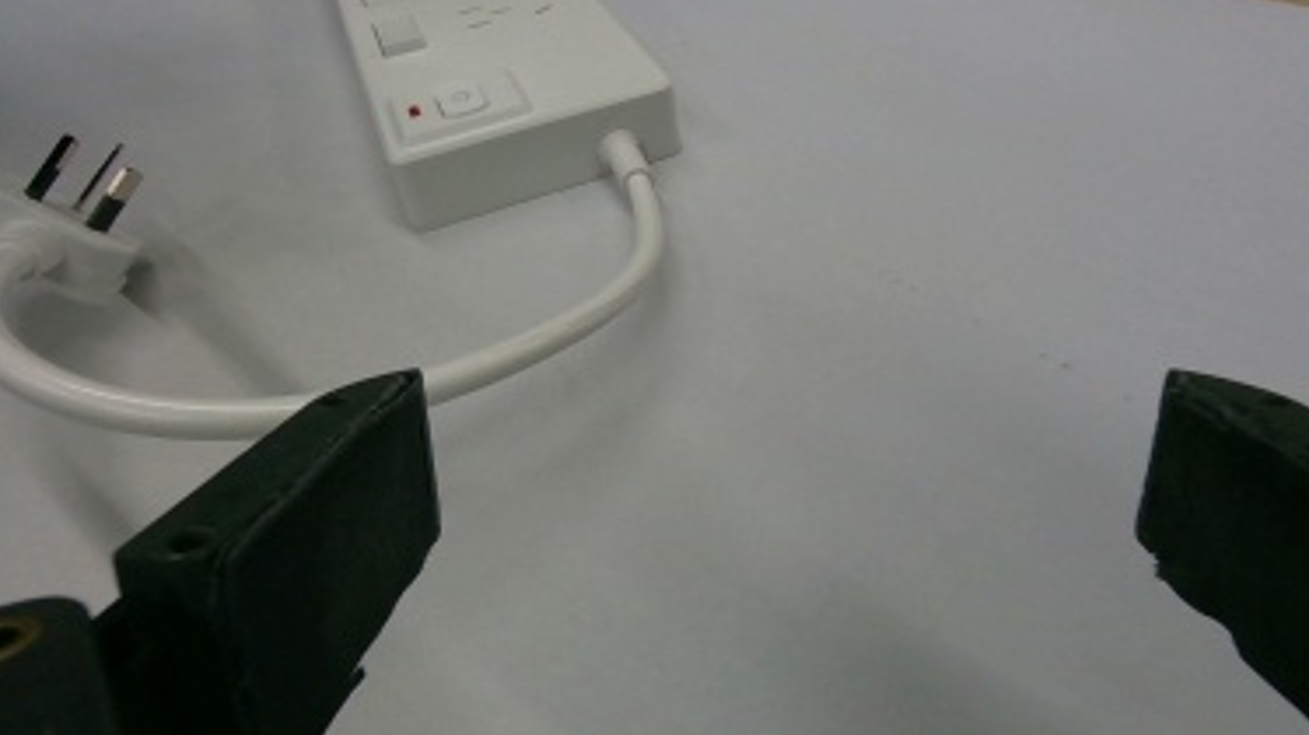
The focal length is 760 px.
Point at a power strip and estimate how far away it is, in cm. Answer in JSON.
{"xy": [502, 68], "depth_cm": 23.8}
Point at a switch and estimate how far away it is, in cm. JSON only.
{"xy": [400, 40], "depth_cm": 25.3}
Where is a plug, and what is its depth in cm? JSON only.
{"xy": [85, 253], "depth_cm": 18.6}
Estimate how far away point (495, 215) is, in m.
0.228
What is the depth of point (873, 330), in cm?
18.9
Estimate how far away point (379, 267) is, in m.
0.214
